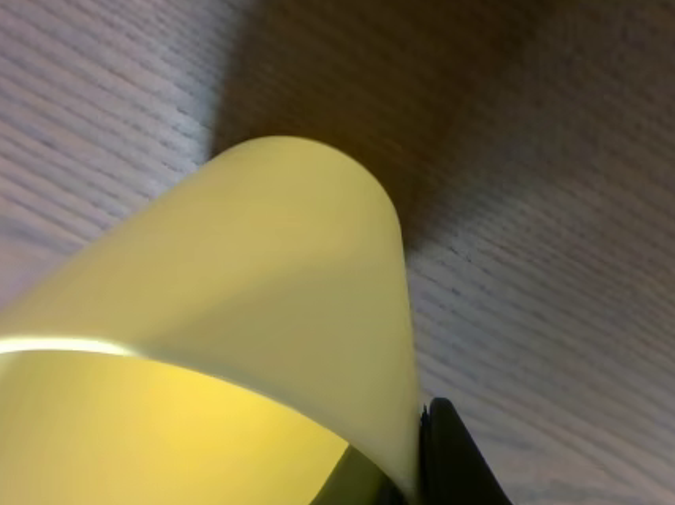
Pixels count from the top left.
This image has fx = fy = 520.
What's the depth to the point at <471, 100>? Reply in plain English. 0.115 m.
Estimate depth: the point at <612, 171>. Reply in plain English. Depth: 0.118 m.
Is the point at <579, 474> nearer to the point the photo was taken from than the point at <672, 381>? No
